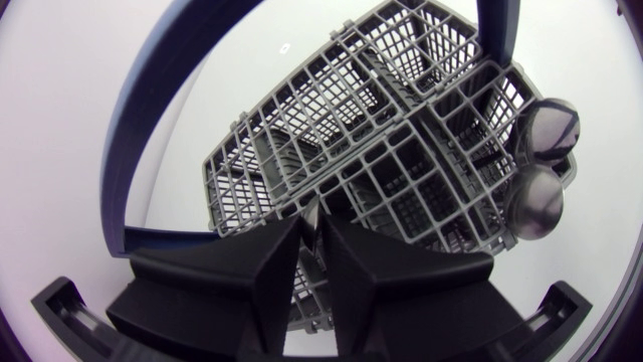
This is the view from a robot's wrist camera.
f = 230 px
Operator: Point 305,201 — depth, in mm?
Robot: approximately 125 millimetres
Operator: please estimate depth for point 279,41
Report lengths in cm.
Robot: approximately 34.3 centimetres
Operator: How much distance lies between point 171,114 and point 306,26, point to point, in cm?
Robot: approximately 41.0 centimetres
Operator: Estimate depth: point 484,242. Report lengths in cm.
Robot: approximately 7.1 centimetres
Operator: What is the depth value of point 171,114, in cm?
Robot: approximately 49.9 centimetres
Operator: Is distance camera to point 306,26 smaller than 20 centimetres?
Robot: no
